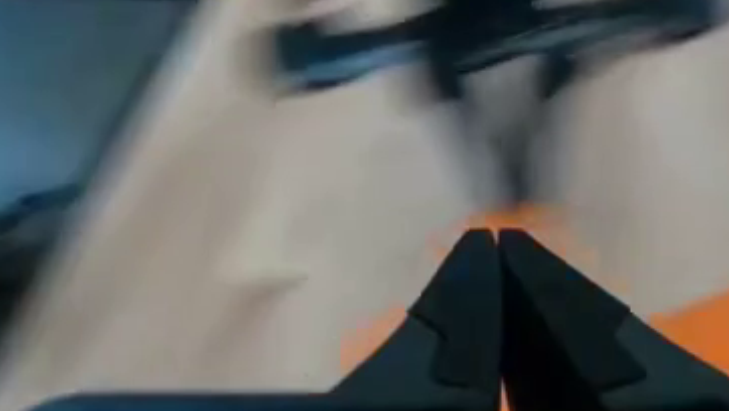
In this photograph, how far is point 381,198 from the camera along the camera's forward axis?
380 mm

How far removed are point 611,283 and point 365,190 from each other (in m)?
0.147

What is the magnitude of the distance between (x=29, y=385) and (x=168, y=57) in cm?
24.5

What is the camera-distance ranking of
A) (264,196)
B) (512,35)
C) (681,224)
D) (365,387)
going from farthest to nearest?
(264,196)
(681,224)
(512,35)
(365,387)

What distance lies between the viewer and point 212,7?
0.518m

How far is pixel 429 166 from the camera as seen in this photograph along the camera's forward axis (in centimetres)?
39.0

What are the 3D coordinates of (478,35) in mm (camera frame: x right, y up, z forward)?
(43, 64, 236)

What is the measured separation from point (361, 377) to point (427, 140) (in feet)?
1.137

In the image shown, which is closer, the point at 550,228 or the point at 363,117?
the point at 550,228

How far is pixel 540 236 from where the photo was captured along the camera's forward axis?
0.352 meters

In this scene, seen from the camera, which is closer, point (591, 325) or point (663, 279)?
point (591, 325)

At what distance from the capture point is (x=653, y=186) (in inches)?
14.20

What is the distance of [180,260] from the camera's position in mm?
372

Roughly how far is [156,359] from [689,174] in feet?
1.004

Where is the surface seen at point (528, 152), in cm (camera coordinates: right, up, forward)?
(6.6, 2.1, 25.3)

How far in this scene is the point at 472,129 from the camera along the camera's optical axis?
0.819ft

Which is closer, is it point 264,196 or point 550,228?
point 550,228

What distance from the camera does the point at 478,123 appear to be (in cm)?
24.9

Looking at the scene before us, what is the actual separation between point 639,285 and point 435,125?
15.7 cm

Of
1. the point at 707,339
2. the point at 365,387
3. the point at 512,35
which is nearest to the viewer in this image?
the point at 365,387

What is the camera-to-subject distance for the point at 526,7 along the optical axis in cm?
23.3

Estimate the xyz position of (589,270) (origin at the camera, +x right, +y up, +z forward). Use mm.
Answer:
(119, -34, 335)

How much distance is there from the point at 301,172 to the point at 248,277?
7.5 cm
